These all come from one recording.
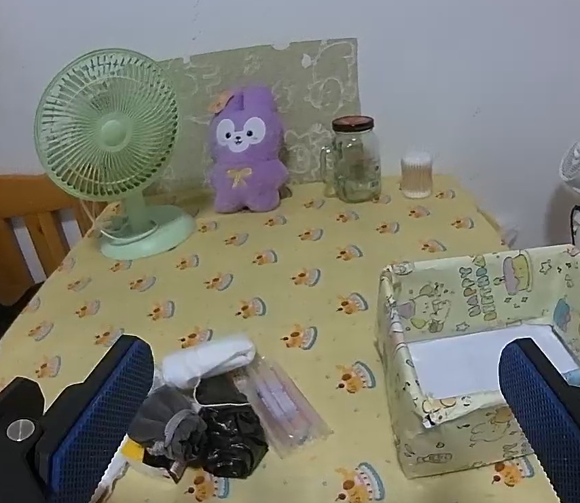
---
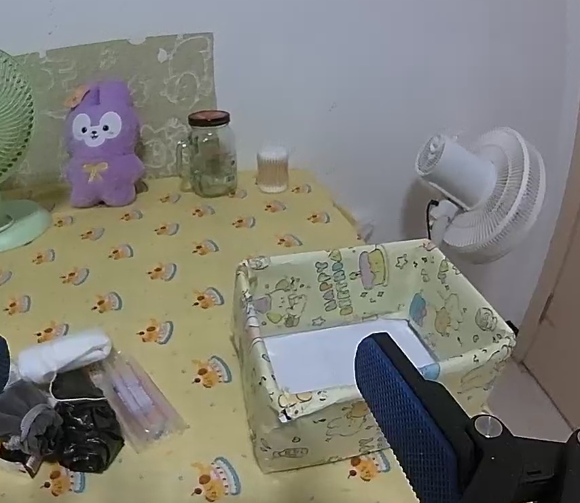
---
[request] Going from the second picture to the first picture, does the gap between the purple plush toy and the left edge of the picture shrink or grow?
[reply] grow
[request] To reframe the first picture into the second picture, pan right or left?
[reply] right
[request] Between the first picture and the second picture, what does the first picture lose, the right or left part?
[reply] right
